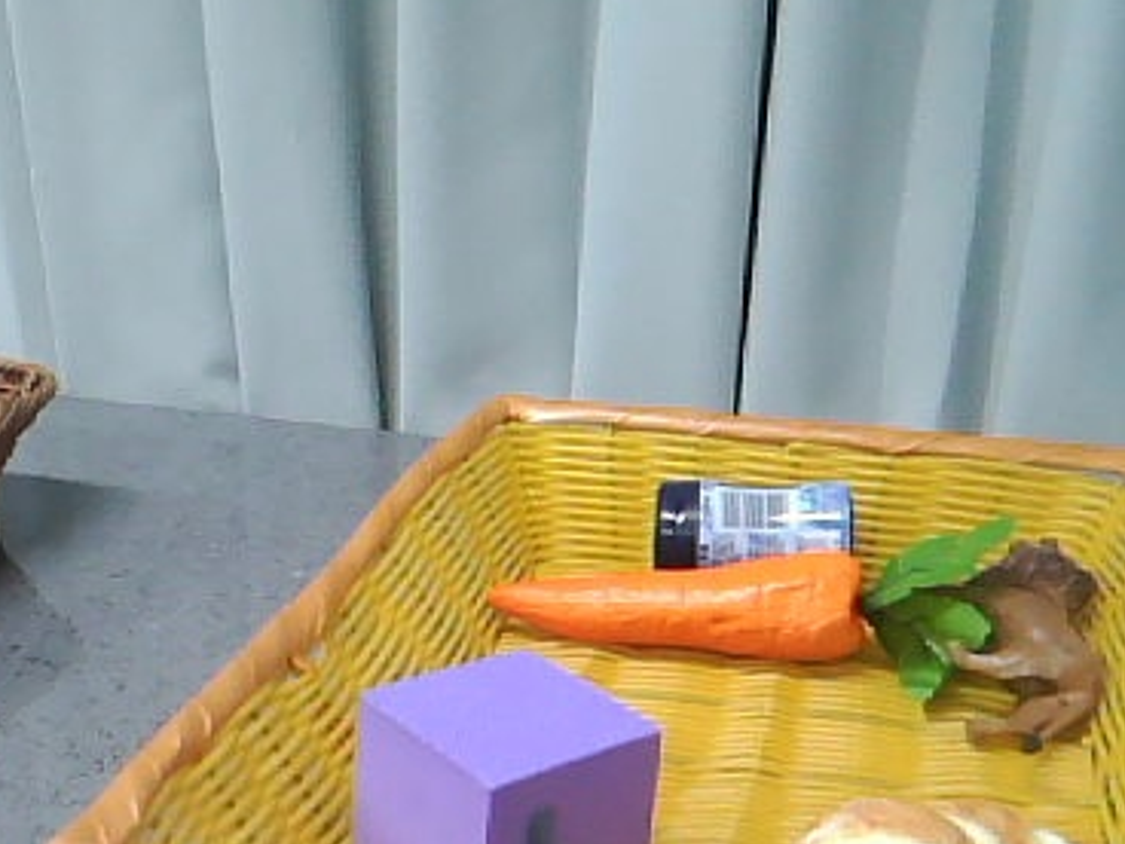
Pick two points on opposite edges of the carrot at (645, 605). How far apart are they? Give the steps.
Real span ≈ 13.8 cm
Opposite edges: (493, 605), (857, 605)
Span in pixels = 857 - 493 = 364 px
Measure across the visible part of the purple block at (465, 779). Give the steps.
Real span ≈ 8.0 cm
Opposite edges: (360, 773), (656, 791)
Span in pixels = sqrt((656 - 360)^2 + (791 - 773)^2) = 297 px
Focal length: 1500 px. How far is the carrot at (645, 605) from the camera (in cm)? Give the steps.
Depth = focal length * real span / span in pixels = 1500 * 13.8 / 364 = 56.9 cm
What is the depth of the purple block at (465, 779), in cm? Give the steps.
Depth = focal length * real span / span in pixels = 1500 * 8.0 / 297 = 40.4 cm
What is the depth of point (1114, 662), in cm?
53.7
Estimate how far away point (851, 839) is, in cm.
37.5
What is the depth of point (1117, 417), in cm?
74.0
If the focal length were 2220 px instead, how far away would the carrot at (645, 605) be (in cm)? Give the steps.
Depth = focal length * real span / span in pixels = 2220 * 13.8 / 364 = 84.2 cm
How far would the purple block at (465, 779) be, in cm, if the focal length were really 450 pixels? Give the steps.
Depth = focal length * real span / span in pixels = 450 * 8.0 / 297 = 12.1 cm
